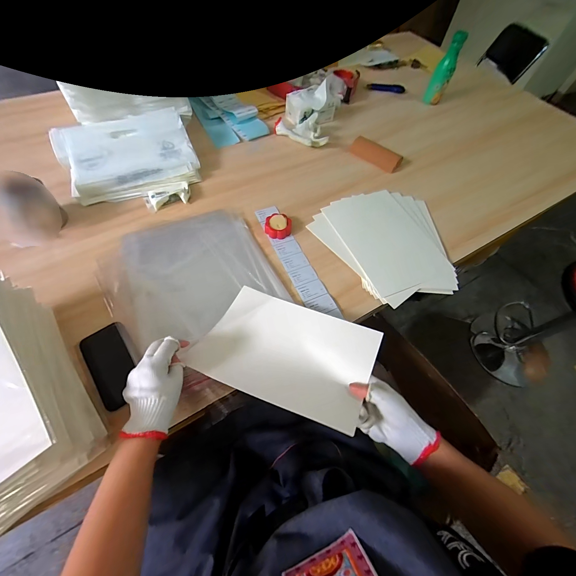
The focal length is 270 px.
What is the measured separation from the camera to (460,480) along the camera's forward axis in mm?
368

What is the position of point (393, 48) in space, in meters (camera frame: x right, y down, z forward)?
(0.477, -1.079, 1.215)

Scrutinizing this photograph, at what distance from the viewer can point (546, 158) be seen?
83.8cm

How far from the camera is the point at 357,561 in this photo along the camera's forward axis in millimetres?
248

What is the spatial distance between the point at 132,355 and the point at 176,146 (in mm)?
566

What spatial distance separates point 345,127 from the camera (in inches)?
37.65

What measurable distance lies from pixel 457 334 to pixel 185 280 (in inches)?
56.90

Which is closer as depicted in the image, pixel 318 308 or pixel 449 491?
pixel 449 491

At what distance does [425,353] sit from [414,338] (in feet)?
0.306

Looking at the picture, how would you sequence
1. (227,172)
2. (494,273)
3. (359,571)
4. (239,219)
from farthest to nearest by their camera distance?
(494,273), (227,172), (239,219), (359,571)

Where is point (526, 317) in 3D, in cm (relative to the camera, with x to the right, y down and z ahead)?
(134.3, 16.6, 152.0)

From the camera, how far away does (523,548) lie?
32.3 centimetres

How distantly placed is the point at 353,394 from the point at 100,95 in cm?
92.8

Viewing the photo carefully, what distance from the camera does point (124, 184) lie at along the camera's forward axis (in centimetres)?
67.4

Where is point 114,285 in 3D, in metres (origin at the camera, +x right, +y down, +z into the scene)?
(-0.362, -0.005, 0.562)

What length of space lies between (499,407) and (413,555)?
143.5 centimetres

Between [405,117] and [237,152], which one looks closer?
[237,152]

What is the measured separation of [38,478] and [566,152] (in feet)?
4.477

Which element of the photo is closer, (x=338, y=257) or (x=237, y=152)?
(x=338, y=257)

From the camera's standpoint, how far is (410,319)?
1522 millimetres

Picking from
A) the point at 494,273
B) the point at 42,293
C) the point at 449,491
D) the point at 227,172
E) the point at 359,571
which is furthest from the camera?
the point at 494,273

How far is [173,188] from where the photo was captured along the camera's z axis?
700mm

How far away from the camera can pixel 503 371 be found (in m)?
1.425
